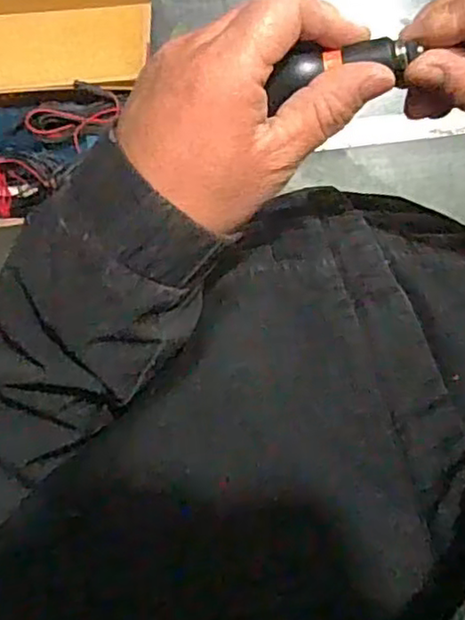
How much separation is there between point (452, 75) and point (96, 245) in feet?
0.550

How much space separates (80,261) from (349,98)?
131 mm

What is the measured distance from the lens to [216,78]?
246mm

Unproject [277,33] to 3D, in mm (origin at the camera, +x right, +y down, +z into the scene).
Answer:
(18, -111, 248)

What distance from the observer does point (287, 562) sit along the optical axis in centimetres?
23.6

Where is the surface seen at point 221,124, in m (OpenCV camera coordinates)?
(-0.004, -0.073, 0.250)

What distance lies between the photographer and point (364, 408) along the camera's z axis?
10.75 inches

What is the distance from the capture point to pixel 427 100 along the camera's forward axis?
0.307 metres

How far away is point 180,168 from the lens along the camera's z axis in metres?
0.259

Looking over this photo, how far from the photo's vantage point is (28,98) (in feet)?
2.313

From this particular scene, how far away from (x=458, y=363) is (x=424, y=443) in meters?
0.046

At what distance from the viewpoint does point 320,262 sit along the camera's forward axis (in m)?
0.361

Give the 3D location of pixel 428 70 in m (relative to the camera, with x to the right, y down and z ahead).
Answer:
(0.086, -0.104, 0.269)

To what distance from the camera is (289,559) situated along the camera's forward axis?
23.6 cm

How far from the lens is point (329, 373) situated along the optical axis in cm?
29.0

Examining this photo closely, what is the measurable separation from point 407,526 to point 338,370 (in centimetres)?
7.7
